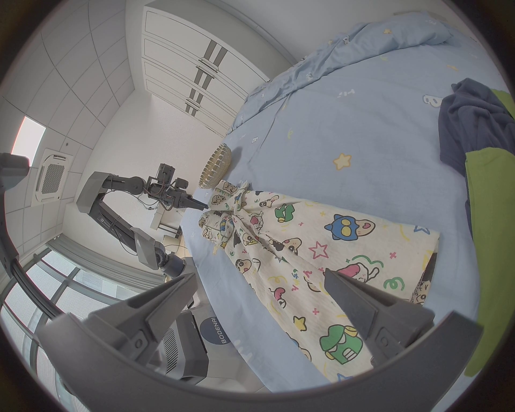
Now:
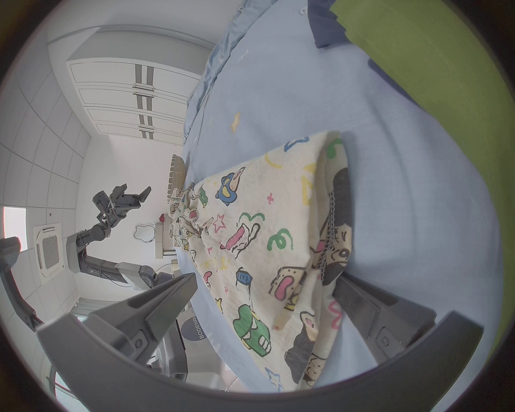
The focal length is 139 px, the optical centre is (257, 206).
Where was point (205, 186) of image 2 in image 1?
[300, 207]
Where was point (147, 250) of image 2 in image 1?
[145, 216]
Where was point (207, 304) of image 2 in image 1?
[241, 310]
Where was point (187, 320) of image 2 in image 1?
[205, 320]
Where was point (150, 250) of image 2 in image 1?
[148, 218]
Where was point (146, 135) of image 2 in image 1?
[189, 110]
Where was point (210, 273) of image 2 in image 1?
[283, 289]
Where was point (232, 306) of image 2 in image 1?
[322, 326]
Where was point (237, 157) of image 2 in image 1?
[345, 197]
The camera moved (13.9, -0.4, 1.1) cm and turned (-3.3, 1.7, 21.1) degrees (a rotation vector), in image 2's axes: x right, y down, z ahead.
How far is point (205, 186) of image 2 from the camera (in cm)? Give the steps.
In image 1: (300, 207)
Lens distortion: small
With the camera's turn undone = (300, 207) rotated by (3.3, -1.7, -21.1) degrees = (292, 184)
Shift in x = 292 - 205 = 87 px
Pixels from centre = 292 - 257 = 35 px
Depth = (focal length * move right - pixels from centre * move ahead) / shift = (139 * 13.9 - 35 * 1.1) / 87 = (1932.1 - 38.5) / 87 = 1893.6 / 87 = 21.8 cm
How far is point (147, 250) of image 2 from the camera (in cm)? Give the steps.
In image 1: (145, 216)
Lens distortion: too large to triangulate
Depth: about 265.9 cm
